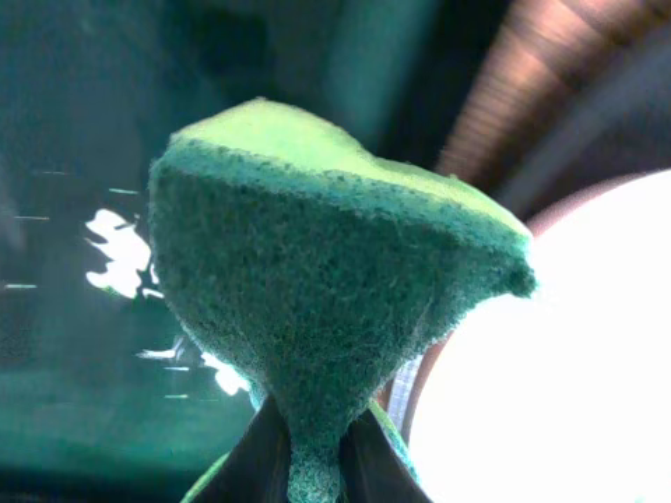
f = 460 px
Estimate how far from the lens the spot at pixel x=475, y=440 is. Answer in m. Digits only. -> 0.225
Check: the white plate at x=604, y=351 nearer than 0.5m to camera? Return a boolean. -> true
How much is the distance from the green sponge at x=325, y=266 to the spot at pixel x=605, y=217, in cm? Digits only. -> 15.9
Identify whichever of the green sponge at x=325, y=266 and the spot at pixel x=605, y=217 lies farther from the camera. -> spot at pixel x=605, y=217
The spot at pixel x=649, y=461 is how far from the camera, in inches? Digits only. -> 10.6
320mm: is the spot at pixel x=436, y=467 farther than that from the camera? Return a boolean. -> false
